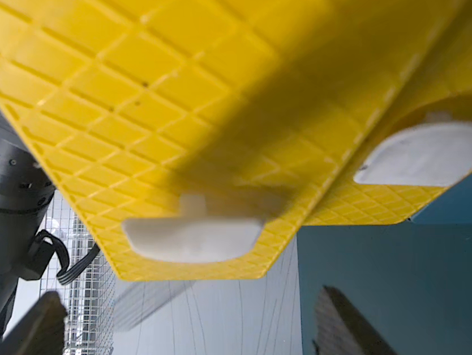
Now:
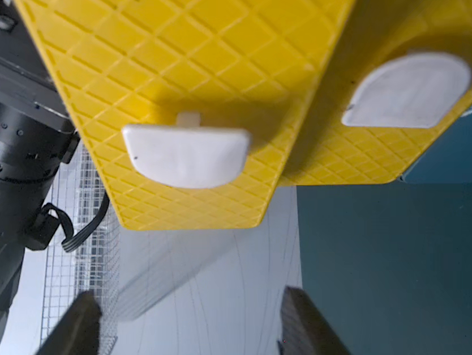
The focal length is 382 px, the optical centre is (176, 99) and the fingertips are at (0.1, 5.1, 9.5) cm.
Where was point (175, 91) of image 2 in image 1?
[179, 177]
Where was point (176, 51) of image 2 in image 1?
[180, 146]
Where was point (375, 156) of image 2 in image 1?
[384, 201]
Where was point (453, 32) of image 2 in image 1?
out of view
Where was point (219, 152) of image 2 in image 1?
[228, 239]
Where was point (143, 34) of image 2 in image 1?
[143, 132]
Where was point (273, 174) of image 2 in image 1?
[281, 241]
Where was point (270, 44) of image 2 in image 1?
[288, 141]
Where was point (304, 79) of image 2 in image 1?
[323, 169]
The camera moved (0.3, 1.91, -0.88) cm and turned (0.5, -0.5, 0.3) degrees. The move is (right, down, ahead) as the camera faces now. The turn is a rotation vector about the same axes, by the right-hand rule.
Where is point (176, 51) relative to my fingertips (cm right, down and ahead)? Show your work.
Same point in image 1: (180, 146)
Lens distortion: small
Corrected for the turn = (180, 146) rotated by (-0.5, 0.5, -0.3) degrees = (184, 149)
Shift in y = 149 - 51 = 98 px
Pixels from centre = 149 - 99 = 50 px
Depth = (focal length * move down - pixels from centre * move ahead) / shift = (382 * 1.91 - 50 * (-0.88)) / 98 = (729.62 - (-44)) / 98 = 773.62 / 98 = 7.9 cm
Right of the camera = (x - centre x) * depth / focal length = (176 - 176) * 7.9 / 382 = 0.0 cm
Down from the camera = (y - centre y) * depth / focal length = (51 - 99) * 7.9 / 382 = -1.0 cm
From the fingertips = (right, down, depth) - fingertips = (0.0, -1.0, 7.9) - (0.1, 5.1, 9.5) = (-0.1, -6.1, -1.6) cm
Would closing now pinch that exact spot? no
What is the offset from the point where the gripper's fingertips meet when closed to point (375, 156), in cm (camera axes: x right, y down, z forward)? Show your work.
Same point in image 1: (384, 201)
Lens distortion: small
Corrected for the turn = (384, 201) rotated by (-0.5, 0.5, -0.3) degrees = (389, 204)
Shift in y = 204 - 156 = 48 px
Pixels from centre = 204 - 99 = 105 px
Depth = (focal length * move down - pixels from centre * move ahead) / shift = (382 * 1.91 - 105 * (-0.88)) / 48 = (729.62 - (-92.4)) / 48 = 822.02 / 48 = 17.1 cm
Right of the camera ~ 8.9 cm
Down from the camera ~ 2.4 cm
From the fingertips = (right, down, depth) - fingertips = (8.9, 2.4, 17.1) - (0.1, 5.1, 9.5) = (8.8, -2.7, 7.6) cm
Would closing now pinch that exact spot? no
